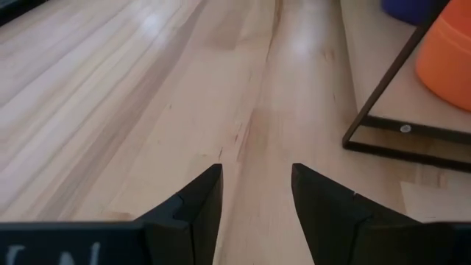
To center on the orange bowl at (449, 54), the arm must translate right.
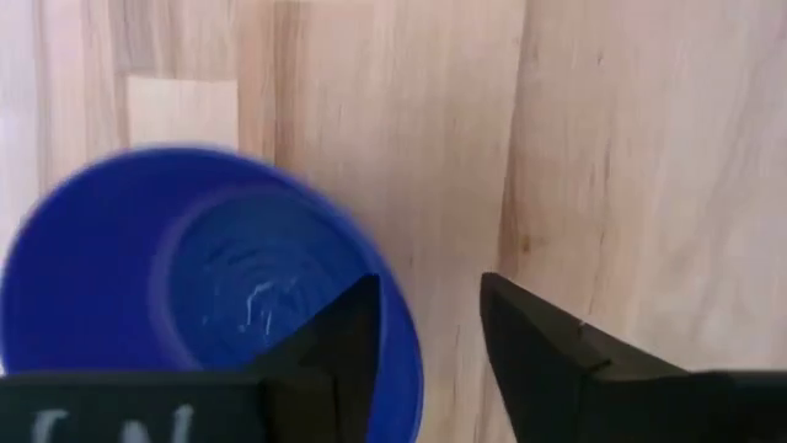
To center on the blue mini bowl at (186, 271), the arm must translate left.
